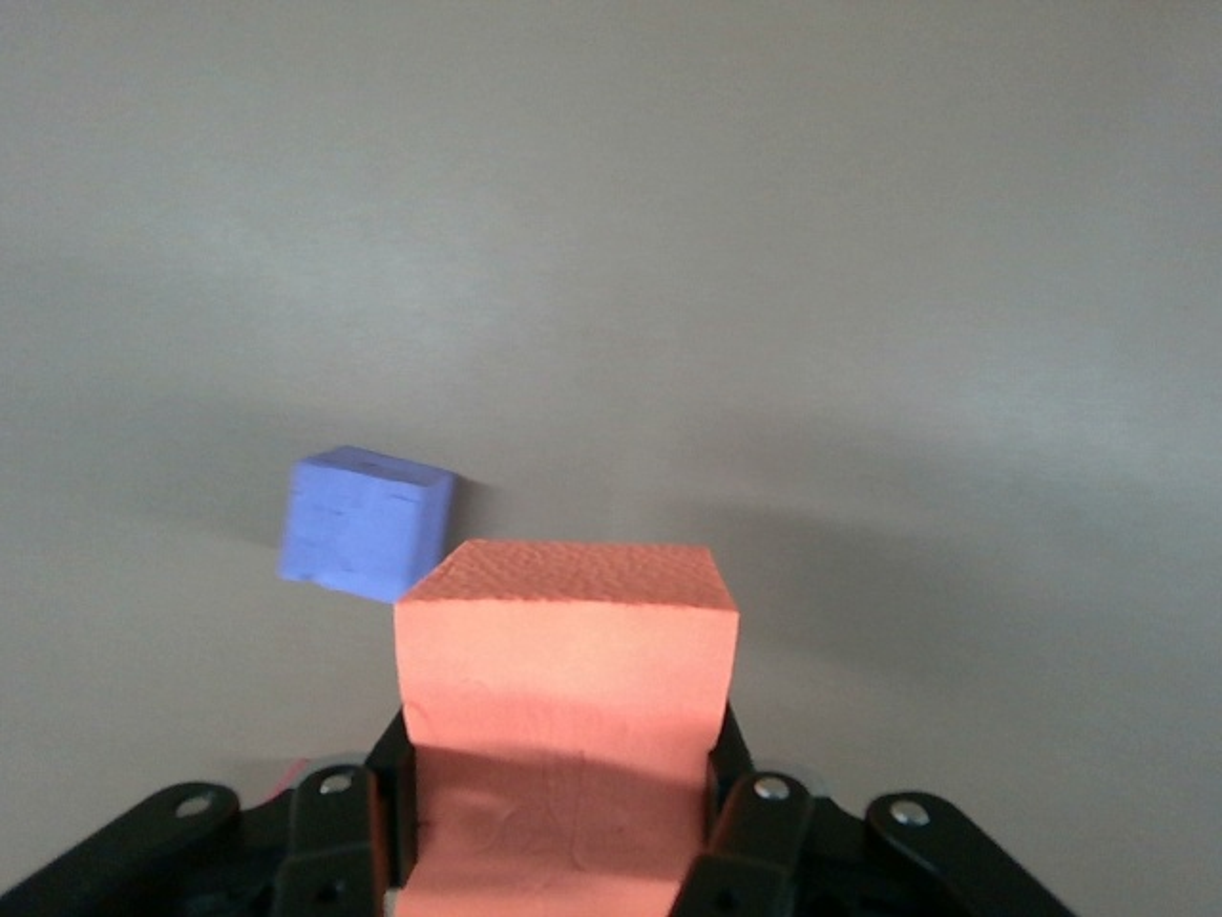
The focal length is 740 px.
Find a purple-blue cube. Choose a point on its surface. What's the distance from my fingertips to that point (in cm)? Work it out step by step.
Where the fingertips would meet: at (570, 746), depth ≈ 16.4 cm
Purple-blue cube: at (365, 522), depth ≈ 34.5 cm
Forward = object depth − fingertip depth = 34.5 − 16.4 = 18.1 cm
Right of the fingertips ≈ -10.7 cm
Down from the fingertips ≈ -3.6 cm
Total distance = √(forward² + right² + down²) = √(18.1² + (-10.7)² + (-3.6)²) = 21.3 cm
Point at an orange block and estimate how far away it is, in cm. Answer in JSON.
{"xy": [566, 667], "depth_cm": 12.3}
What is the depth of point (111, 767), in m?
0.431
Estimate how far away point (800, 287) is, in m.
0.381
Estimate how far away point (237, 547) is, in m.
0.411
